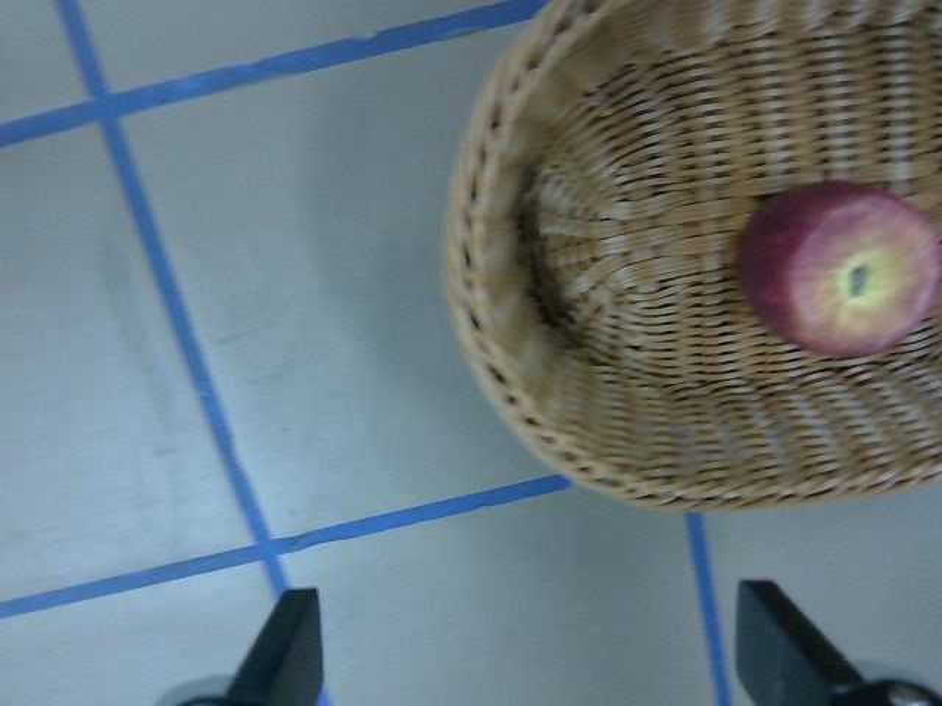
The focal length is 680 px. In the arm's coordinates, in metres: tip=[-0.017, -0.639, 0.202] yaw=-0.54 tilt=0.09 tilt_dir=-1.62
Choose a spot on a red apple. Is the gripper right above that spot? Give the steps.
Red apple: pixel (839, 256)
Where the gripper would land: (480, 390)
Gap right in the picture ≈ 0.139 m
Gap up in the picture ≈ 0.069 m
Picture right, in the arm's axes = (cos(yaw), sin(yaw)) = (cos(-0.54), sin(-0.54)) = (0.858, -0.514)
Picture up, in the arm's axes = (-sin(yaw), cos(yaw)) = (0.514, 0.858)
Move = gap right × picture right + gap up × picture up = 0.139 × (0.858, -0.514) + 0.069 × (0.514, 0.858) = (0.155, -0.012) m
New position = tip + move = (-0.017, -0.639) + (0.155, -0.012) = (0.138, -0.651) m
Length of the move = √(0.155² + (-0.012)²) = 0.155 m
Lined up (within 0.02 m)? 0.155 ≥ 0.02, so no
